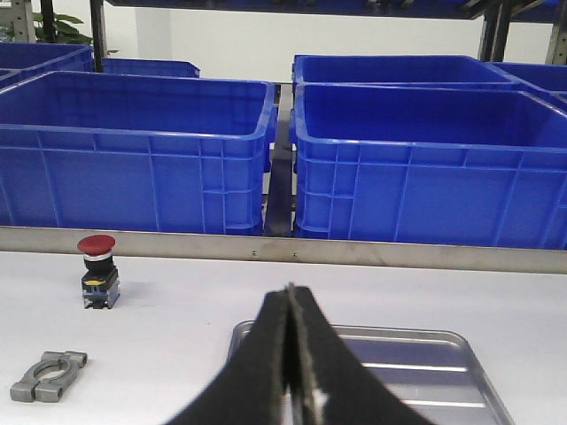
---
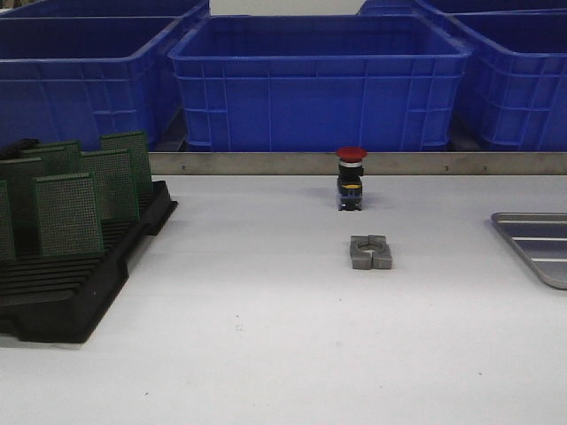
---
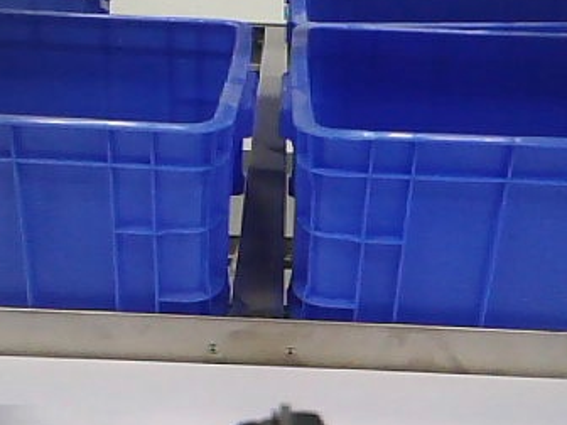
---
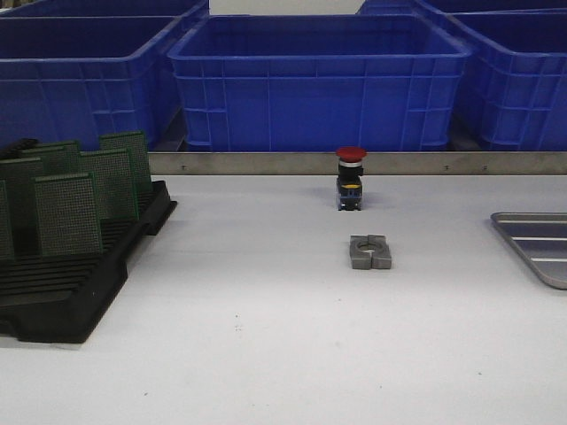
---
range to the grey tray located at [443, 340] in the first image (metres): 0.445
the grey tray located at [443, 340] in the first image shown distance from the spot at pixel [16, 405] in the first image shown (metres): 0.390
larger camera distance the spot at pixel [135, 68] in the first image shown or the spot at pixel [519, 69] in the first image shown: spot at pixel [135, 68] in the first image shown
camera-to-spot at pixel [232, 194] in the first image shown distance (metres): 0.579
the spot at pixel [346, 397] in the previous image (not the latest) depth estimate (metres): 0.560
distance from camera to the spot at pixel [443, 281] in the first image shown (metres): 0.571
